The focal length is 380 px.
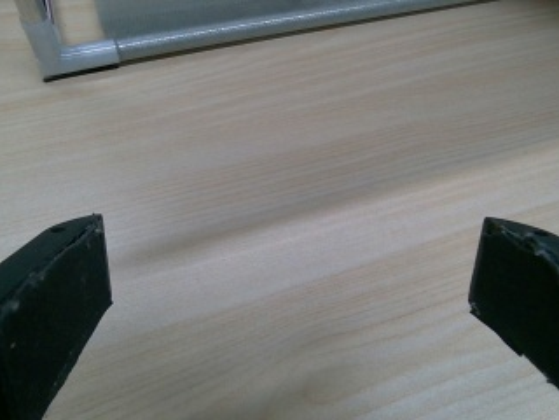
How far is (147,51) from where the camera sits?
18.1 centimetres

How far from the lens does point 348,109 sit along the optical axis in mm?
189

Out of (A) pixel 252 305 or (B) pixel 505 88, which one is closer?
(A) pixel 252 305

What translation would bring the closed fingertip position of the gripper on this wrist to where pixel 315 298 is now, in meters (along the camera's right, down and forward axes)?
(0.011, 0.025, 0.026)

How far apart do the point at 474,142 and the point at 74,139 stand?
0.186 metres

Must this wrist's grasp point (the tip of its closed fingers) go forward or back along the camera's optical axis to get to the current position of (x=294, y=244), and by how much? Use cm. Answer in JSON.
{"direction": "forward", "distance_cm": 3.5}

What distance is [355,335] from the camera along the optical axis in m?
0.135

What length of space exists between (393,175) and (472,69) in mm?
96

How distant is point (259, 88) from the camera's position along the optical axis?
0.187 m

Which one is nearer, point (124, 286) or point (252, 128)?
point (124, 286)

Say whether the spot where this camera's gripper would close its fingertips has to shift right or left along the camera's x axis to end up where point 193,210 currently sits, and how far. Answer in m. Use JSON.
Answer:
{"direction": "left", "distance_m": 0.037}

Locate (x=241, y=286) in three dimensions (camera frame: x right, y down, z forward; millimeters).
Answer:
(-14, 28, 138)

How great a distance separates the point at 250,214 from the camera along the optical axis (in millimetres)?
153

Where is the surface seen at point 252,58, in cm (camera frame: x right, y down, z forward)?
(-1.4, -7.9, 19.7)

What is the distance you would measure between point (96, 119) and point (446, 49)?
0.193m

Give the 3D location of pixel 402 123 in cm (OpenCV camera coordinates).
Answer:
(6.0, -4.2, 18.9)

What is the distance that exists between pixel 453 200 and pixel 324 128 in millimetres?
65

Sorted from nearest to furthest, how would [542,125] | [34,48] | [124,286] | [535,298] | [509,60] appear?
1. [535,298]
2. [124,286]
3. [34,48]
4. [542,125]
5. [509,60]

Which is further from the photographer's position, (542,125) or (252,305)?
(542,125)

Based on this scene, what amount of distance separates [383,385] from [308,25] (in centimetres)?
18.1

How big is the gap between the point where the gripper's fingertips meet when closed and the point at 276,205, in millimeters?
44

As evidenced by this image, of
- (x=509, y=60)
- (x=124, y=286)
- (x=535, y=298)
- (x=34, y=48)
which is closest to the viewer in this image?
(x=535, y=298)

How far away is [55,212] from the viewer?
0.141m

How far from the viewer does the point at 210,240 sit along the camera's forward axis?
0.474 ft

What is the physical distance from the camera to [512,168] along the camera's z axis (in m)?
0.185

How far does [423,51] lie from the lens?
0.720 ft

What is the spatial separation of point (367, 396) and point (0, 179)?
160mm
